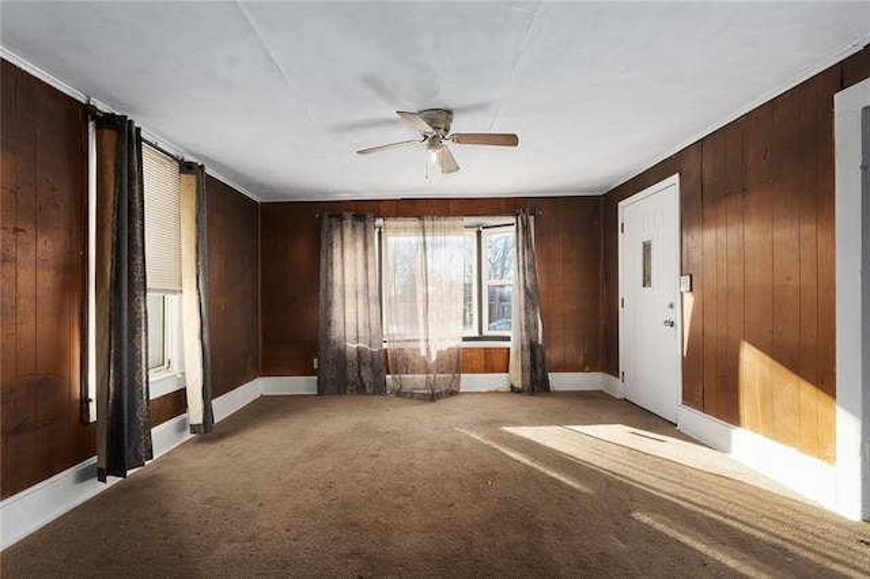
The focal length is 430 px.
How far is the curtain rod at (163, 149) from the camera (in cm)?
333.4
